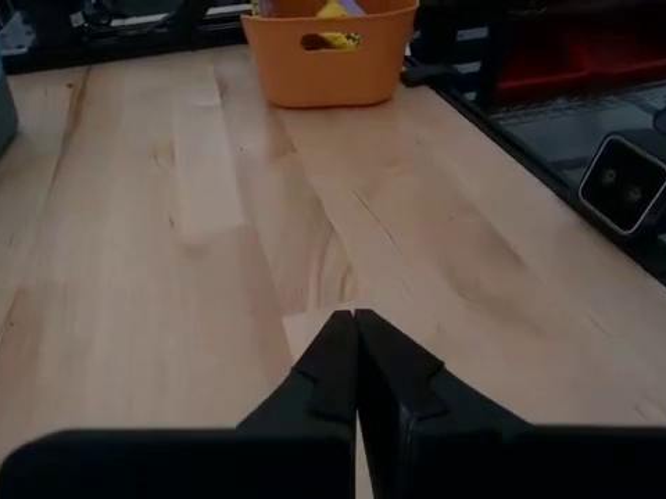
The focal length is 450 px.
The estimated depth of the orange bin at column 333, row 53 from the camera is 36.2 cm.
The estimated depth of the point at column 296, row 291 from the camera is 23.9 cm.
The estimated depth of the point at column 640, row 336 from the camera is 21.8 cm.
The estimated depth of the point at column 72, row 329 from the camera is 21.9 cm.
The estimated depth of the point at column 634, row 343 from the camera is 21.5 cm.
